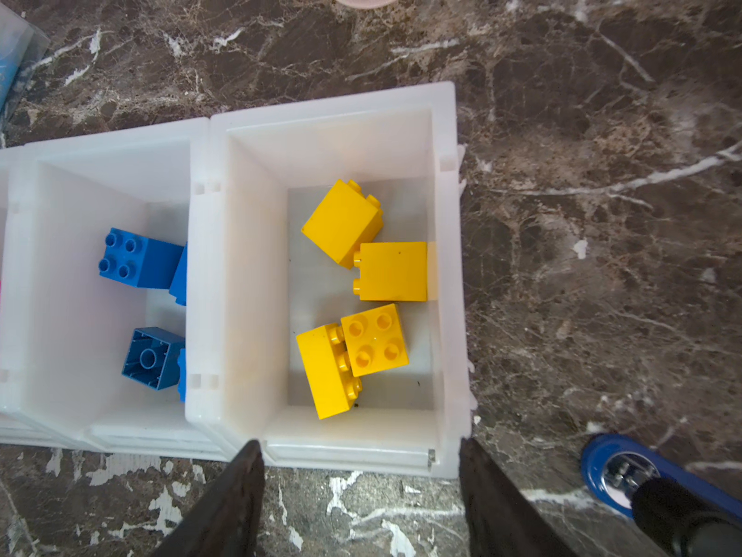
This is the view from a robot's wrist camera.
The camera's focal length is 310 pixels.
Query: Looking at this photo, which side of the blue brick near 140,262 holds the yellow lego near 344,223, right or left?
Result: right
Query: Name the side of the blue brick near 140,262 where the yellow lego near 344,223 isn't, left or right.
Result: left
